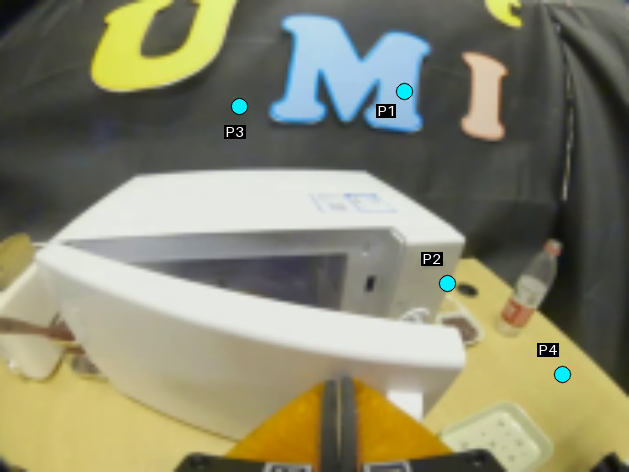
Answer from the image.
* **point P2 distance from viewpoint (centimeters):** 29.1
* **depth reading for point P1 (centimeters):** 56.3
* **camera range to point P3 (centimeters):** 51.1
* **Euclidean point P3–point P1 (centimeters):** 36.4
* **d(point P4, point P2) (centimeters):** 37.5
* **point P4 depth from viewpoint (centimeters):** 31.7
